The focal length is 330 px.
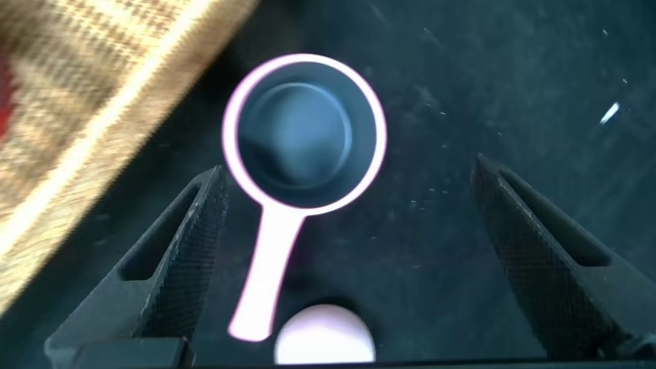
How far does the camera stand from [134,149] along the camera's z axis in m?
0.208

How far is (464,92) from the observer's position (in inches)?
9.60

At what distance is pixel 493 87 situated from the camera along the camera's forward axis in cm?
24.8

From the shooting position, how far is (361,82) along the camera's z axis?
0.175 metres

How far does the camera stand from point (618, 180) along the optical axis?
0.282 m

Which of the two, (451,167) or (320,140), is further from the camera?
(451,167)

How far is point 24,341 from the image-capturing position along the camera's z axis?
0.219 m

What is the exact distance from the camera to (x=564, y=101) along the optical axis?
26.2cm

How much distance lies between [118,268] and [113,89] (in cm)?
15.9

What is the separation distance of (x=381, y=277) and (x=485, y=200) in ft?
0.510

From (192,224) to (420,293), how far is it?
0.701ft

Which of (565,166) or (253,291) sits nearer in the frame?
(253,291)

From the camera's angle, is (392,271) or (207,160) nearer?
(207,160)

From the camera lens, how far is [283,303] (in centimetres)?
24.1

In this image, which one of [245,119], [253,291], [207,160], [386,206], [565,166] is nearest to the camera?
[253,291]

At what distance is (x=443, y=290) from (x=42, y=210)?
0.260 metres

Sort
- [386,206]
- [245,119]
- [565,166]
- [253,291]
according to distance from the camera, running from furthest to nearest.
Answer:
[565,166] > [386,206] > [245,119] > [253,291]

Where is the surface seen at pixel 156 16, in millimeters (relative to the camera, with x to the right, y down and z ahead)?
(-98, -99, 195)

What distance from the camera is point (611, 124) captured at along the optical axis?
0.274 metres

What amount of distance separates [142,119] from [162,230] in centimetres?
11.9

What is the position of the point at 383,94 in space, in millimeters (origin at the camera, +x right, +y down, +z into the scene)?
(44, -62, 232)

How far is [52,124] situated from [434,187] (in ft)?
0.826

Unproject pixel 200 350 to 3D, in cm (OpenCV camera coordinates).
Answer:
(-8.7, 12.0, 23.6)
